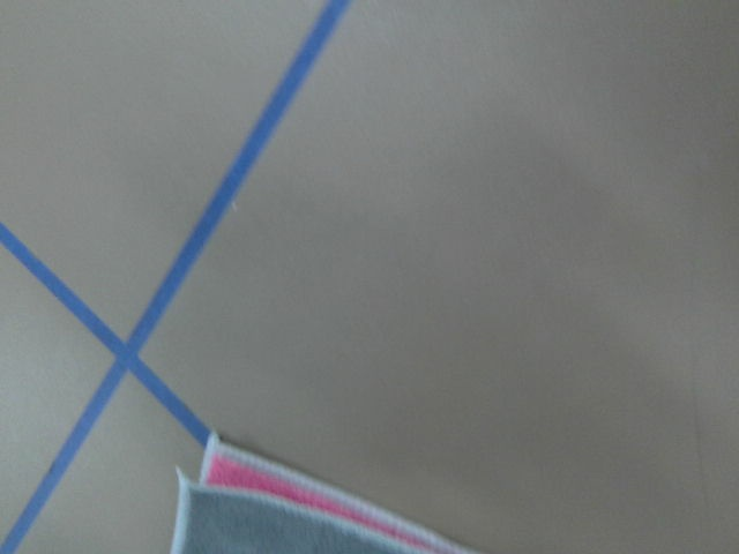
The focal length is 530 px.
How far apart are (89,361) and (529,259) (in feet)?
0.806

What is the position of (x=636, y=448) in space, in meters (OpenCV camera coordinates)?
(0.109, 0.071, 0.216)

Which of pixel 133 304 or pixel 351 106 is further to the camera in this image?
pixel 133 304

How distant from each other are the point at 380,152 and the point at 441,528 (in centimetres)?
17.3

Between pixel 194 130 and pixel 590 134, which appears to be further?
pixel 194 130

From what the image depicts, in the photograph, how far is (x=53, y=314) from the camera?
310mm

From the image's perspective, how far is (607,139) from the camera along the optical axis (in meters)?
0.217

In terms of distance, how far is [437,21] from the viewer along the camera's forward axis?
0.237 m

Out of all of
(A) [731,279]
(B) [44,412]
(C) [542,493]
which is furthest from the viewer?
(B) [44,412]

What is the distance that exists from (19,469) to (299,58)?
0.958 feet

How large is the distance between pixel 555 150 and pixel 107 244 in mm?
238

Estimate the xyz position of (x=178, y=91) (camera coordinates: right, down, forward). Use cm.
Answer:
(-10.0, -9.6, 27.9)

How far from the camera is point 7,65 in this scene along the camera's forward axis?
0.316m

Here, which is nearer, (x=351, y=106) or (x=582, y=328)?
(x=582, y=328)

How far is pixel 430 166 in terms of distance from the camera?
0.240 m

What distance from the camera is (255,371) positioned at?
269 mm

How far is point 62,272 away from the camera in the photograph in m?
0.307

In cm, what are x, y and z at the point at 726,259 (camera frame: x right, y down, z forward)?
(13.8, -0.6, 20.5)

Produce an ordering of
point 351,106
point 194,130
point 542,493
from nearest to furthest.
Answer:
point 542,493, point 351,106, point 194,130

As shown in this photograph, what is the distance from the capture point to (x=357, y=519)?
251mm

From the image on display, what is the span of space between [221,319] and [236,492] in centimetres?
8.8

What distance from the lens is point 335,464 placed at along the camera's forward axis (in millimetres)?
255

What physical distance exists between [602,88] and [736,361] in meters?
0.120
